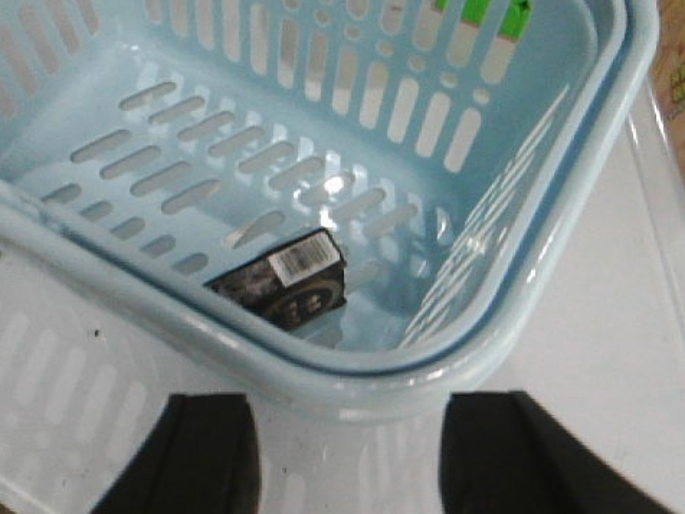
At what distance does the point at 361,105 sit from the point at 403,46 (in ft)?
0.19

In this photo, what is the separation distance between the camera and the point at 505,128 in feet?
1.19

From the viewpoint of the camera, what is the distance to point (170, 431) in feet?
0.33

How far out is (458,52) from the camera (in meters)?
0.35

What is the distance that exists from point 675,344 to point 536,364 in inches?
3.33

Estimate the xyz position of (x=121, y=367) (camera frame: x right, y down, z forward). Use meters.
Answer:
(-0.118, 0.059, 0.379)

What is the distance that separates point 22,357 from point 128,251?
20.4 centimetres

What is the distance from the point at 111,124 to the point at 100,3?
0.07 m

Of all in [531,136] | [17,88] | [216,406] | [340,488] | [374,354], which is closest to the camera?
[216,406]

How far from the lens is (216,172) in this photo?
0.43m

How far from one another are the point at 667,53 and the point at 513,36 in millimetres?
198

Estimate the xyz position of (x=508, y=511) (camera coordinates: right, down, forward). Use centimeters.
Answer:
(2.0, 3.1, 8.6)

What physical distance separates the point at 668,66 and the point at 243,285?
12.74 inches

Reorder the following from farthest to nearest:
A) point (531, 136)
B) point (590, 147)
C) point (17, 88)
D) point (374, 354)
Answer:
point (17, 88), point (531, 136), point (590, 147), point (374, 354)

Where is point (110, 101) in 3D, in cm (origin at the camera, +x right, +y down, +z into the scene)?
(-14.7, -9.8, 44.7)

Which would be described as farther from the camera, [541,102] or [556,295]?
[556,295]

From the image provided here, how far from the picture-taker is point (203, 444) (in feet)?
0.32

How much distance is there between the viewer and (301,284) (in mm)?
342

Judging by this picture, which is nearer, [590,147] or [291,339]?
[291,339]

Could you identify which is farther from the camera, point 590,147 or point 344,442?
point 344,442

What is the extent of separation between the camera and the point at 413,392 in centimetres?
19.5

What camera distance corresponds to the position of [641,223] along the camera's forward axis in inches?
17.64

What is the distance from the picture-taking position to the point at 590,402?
394 mm
